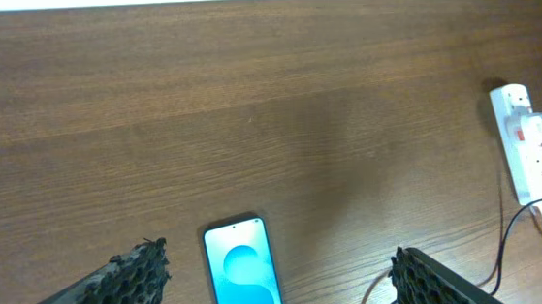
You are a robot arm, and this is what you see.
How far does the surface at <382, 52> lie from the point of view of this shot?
0.482 m
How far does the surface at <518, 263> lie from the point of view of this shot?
0.497 m
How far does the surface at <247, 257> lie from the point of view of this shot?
0.381 m
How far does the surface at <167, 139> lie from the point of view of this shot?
0.385 m
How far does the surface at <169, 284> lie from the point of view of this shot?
0.363 m
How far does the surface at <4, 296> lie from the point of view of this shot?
0.326 m
